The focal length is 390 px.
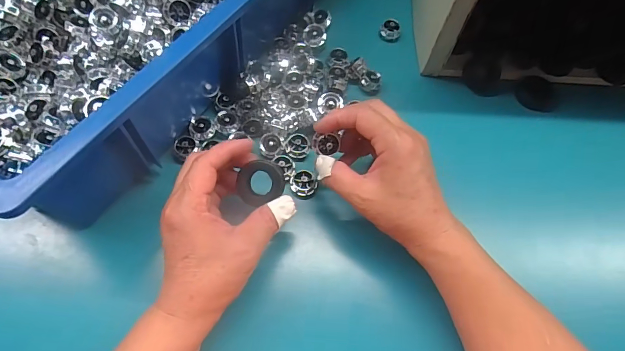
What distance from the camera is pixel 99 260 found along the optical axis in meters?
0.350

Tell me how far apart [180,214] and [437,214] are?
18.4 cm

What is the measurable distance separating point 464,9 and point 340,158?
185 millimetres

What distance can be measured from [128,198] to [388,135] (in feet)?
0.790

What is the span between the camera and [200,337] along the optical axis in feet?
0.892

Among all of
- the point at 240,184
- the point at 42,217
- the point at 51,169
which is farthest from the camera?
the point at 42,217

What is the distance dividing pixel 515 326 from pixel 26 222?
0.401 metres

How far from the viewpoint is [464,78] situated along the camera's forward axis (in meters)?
0.448

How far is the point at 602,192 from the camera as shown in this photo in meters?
0.408

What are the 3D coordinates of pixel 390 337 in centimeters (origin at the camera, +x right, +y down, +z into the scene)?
(6.2, 12.8, 30.7)

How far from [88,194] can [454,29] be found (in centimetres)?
37.6

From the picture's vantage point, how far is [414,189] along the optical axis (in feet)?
0.935

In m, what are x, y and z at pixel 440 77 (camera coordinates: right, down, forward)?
(0.150, -0.115, 0.455)

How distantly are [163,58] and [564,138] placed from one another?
422mm

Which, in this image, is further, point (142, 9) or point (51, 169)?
point (142, 9)

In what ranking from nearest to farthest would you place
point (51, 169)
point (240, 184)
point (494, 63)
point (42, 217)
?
point (51, 169) < point (240, 184) < point (42, 217) < point (494, 63)

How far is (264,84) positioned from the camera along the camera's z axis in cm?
39.3

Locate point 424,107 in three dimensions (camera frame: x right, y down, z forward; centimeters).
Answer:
(13.3, -8.0, 45.9)

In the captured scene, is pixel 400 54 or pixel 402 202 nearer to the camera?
pixel 402 202

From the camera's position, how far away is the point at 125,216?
358mm

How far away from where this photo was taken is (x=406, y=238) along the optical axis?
0.294 meters

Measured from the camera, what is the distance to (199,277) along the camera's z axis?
0.264m

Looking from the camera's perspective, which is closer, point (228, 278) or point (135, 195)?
point (228, 278)
